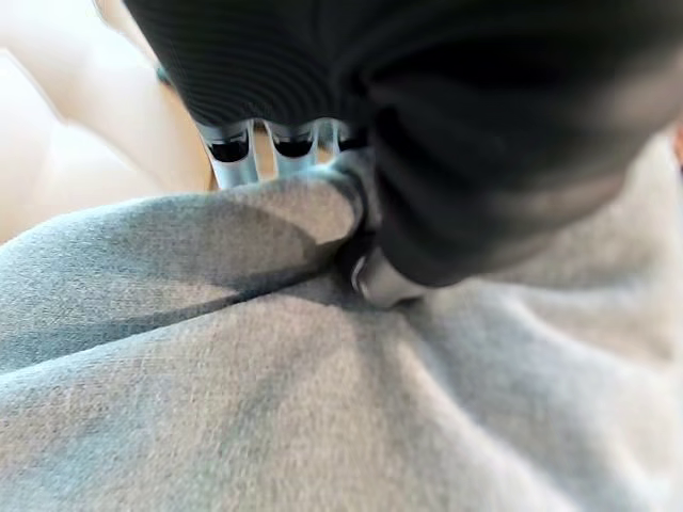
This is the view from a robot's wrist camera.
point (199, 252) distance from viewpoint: 8.7 centimetres
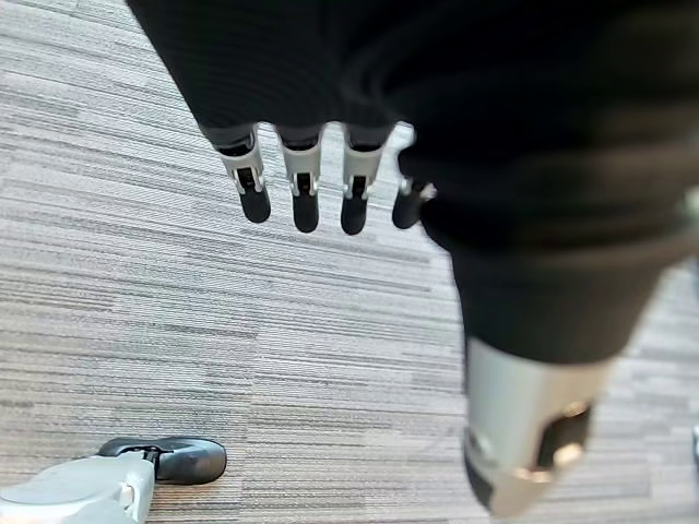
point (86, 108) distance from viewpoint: 59.8 centimetres
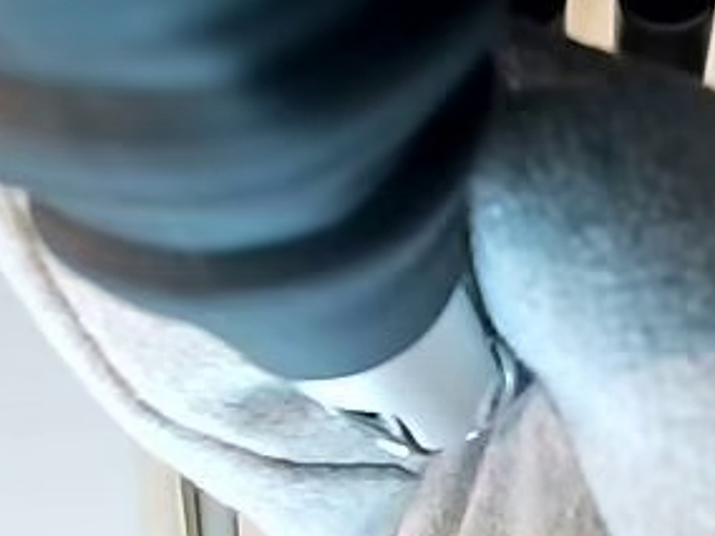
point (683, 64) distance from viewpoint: 12.1 centimetres
